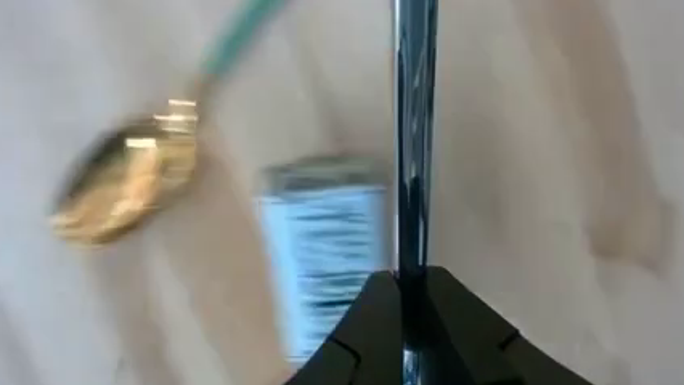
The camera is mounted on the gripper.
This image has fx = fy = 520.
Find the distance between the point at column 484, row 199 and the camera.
22.4cm
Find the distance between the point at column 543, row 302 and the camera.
22.8cm
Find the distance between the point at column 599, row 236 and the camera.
22.2cm
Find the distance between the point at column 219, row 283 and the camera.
24.2cm
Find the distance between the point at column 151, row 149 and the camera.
22.2cm
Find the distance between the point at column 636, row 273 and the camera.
22.2cm
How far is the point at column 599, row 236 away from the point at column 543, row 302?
3.8cm
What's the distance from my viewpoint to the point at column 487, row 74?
21.7cm
